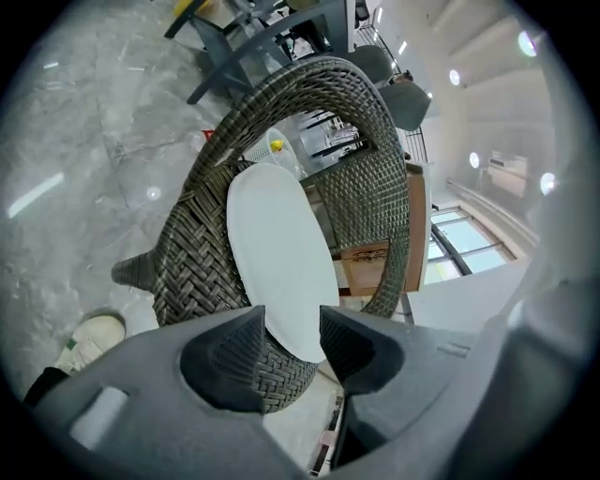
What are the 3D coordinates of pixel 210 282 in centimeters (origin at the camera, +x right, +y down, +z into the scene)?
(-7.4, 3.8, 10.5)

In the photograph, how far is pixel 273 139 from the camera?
1.800ft

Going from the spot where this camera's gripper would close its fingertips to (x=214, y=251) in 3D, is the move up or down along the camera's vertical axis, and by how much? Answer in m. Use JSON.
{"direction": "up", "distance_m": 0.041}

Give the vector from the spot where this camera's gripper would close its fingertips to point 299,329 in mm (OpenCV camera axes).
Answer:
(-6, 87, 84)

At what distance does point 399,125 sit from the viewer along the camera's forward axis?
55.6cm

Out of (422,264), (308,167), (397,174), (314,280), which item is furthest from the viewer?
(308,167)

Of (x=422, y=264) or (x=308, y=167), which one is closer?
(x=422, y=264)

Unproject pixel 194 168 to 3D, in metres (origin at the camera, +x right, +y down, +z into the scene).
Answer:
(-0.086, -0.058, 0.095)

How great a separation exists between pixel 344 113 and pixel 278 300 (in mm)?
315

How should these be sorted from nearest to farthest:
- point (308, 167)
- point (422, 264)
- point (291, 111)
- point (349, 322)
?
point (349, 322)
point (291, 111)
point (422, 264)
point (308, 167)

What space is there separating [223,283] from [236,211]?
0.072 meters

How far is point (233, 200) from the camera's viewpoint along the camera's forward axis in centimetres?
13.6

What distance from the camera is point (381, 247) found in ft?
1.738

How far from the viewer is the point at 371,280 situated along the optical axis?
2.104 ft

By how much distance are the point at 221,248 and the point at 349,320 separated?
11.8 centimetres

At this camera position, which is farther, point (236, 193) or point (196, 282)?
point (236, 193)

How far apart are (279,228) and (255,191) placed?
2.46 inches

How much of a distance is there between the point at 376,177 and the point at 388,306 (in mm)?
362

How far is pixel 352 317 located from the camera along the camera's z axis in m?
0.069

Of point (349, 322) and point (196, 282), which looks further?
point (196, 282)

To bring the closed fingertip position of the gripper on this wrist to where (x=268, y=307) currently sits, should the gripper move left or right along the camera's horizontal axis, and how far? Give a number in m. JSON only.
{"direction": "left", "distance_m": 0.042}

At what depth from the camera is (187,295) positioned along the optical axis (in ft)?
0.285

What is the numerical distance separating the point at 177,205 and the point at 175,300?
2.98 inches

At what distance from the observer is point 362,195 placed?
0.360 meters

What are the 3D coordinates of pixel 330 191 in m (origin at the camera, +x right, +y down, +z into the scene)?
(0.084, -0.122, 0.356)

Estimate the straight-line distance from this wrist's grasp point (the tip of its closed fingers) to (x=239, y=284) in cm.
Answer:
7.0

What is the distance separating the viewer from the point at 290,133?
719mm
